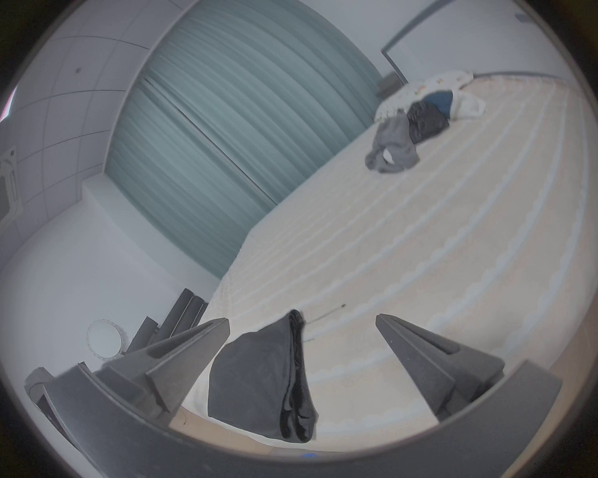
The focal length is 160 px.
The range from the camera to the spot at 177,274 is 6.3 feet.
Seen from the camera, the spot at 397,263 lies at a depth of 0.8 feet.
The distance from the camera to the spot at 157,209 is 5.9 feet.
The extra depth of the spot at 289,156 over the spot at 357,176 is 2.9 feet.
